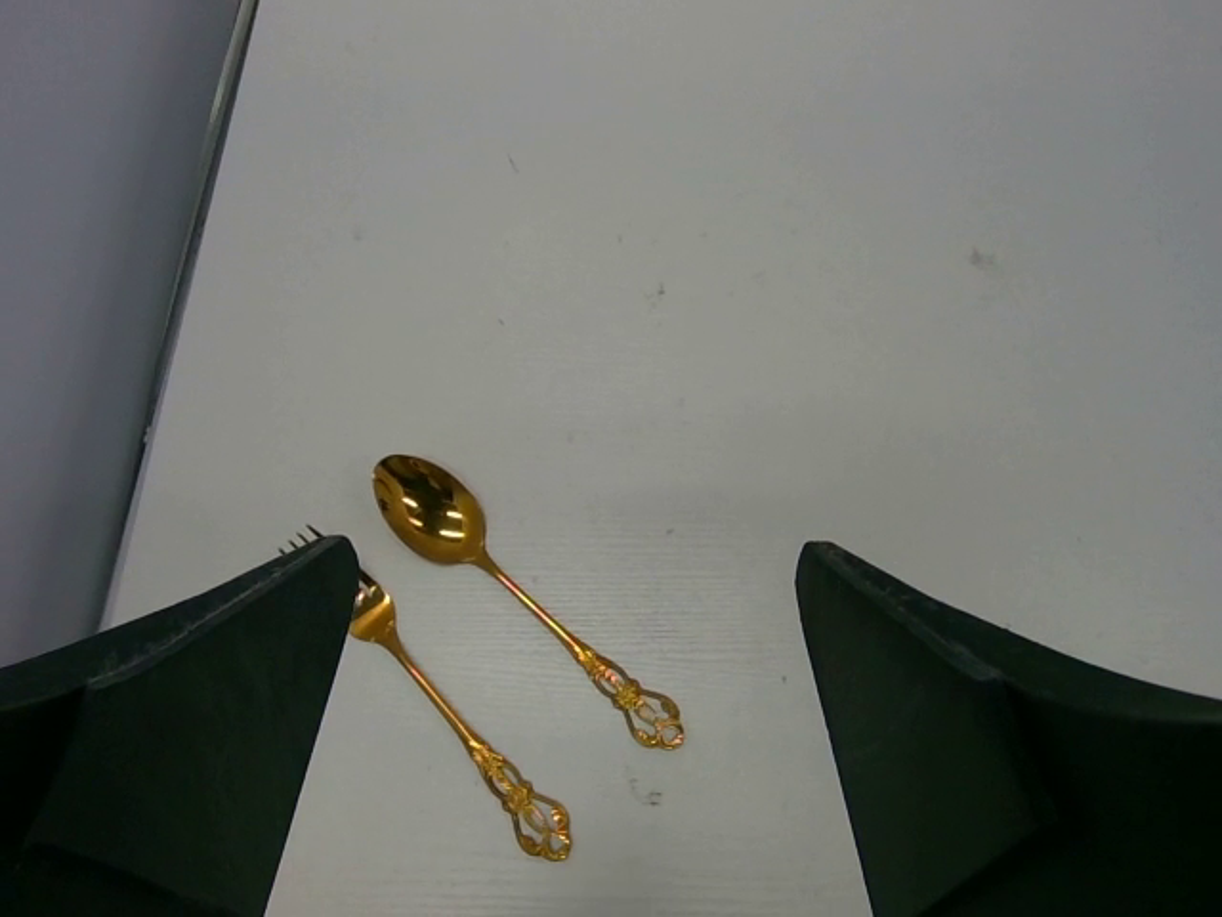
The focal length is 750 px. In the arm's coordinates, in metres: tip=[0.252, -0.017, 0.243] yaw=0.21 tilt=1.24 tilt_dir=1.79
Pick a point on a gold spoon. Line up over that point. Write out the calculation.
Gold spoon: pixel (426, 505)
Spot straight below the gripper: (605, 667)
Error right in the image ≈ -0.089 m
Error up in the image ≈ 0.077 m
Image right, in the arm's axes = (cos(yaw), sin(yaw)) = (cos(0.21), sin(0.21)) = (0.978, 0.208)
Image up, in the arm's axes = (-sin(yaw), cos(yaw)) = (-0.208, 0.978)
Move = error right · image right + error up · image up = -0.089 · (0.978, 0.208) + 0.077 · (-0.208, 0.978) = (-0.103, 0.057) m
New position = tip + move = (0.252, -0.017) + (-0.103, 0.057) = (0.149, 0.040) m
Length of the move = √((-0.103)² + 0.057²) = 0.118 m
Lined up already (within 0.02 m)? 0.118 ≥ 0.02, so no
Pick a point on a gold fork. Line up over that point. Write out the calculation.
Gold fork: pixel (541, 820)
Spot straight below the gripper: (605, 667)
Error right in the image ≈ -0.030 m
Error up in the image ≈ -0.069 m
Image right, in the arm's axes = (cos(yaw), sin(yaw)) = (cos(0.21), sin(0.21)) = (0.978, 0.208)
Image up, in the arm's axes = (-sin(yaw), cos(yaw)) = (-0.208, 0.978)
Move = error right · image right + error up · image up = -0.030 · (0.978, 0.208) + (-0.069) · (-0.208, 0.978) = (-0.015, -0.074) m
New position = tip + move = (0.252, -0.017) + (-0.015, -0.074) = (0.237, -0.091) m
Length of the move = √((-0.015)² + (-0.074)²) = 0.076 m
Lined up already (within 0.02 m)? 0.076 ≥ 0.02, so no
